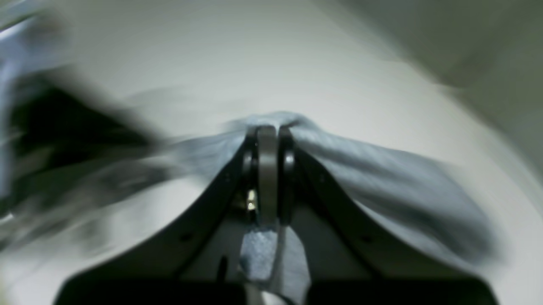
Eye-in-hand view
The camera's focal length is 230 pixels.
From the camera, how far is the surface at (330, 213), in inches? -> 2.6in.
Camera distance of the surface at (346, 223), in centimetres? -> 6.2cm.
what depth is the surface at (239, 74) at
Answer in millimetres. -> 374mm.
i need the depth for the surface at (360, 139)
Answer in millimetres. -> 363mm.
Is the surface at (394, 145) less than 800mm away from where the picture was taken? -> Yes.
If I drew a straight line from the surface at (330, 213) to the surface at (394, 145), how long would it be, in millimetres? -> 354mm.
